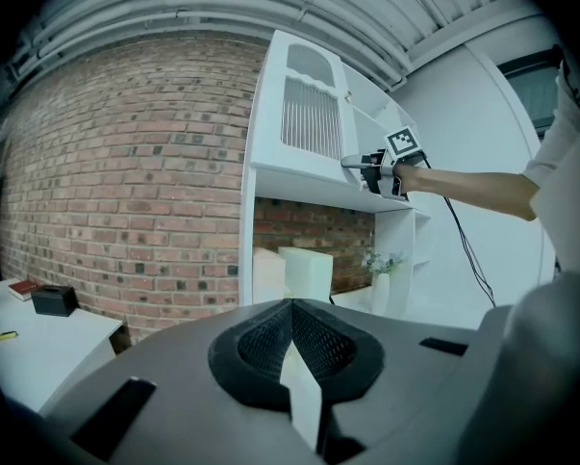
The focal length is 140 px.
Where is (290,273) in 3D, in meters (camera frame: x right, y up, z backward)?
(0.003, -0.115, -0.397)

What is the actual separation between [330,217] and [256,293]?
56.0 cm

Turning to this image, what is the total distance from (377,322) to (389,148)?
0.34 meters

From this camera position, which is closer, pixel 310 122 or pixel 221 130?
pixel 310 122

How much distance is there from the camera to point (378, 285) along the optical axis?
0.59 metres

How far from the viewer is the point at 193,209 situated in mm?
486

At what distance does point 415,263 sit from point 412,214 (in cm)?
22.9

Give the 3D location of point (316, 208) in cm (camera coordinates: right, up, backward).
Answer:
(13.0, 11.6, -68.8)

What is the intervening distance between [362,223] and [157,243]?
1.01m

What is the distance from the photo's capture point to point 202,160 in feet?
1.60

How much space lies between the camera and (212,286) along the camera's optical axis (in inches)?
20.30

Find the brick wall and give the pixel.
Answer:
(126, 173)

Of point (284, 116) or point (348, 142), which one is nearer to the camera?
point (284, 116)

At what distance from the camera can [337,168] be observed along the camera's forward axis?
33.6cm

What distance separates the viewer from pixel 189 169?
0.47 m

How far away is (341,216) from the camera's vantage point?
0.75m

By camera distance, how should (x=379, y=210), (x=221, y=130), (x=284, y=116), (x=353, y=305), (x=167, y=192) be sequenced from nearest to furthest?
(x=284, y=116) → (x=167, y=192) → (x=221, y=130) → (x=353, y=305) → (x=379, y=210)

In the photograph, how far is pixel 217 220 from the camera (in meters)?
0.52
